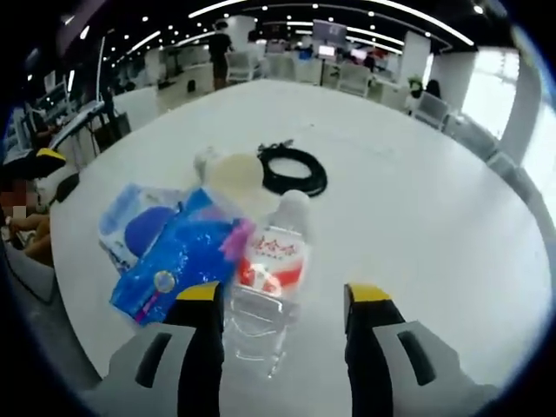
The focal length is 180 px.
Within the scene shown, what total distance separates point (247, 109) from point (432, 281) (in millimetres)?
568

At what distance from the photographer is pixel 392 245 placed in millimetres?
195

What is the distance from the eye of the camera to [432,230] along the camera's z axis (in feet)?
0.69

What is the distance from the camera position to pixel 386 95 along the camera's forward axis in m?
2.11

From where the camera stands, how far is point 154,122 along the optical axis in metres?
0.45

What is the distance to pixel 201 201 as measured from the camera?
0.508ft

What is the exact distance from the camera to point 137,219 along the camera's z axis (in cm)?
18.7

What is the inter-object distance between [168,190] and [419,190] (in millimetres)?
416

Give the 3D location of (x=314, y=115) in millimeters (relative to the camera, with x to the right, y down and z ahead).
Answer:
(93, -252, 472)

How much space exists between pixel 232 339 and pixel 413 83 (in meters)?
3.51

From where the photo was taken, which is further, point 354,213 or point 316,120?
point 316,120

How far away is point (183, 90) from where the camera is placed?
12.054 ft

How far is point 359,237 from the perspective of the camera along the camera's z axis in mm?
202

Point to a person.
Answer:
[219,48]

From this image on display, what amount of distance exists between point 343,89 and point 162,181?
302.4 cm

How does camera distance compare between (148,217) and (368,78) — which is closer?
(148,217)

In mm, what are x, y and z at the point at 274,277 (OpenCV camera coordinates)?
(-5, 48, 115)

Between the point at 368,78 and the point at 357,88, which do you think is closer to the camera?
the point at 368,78
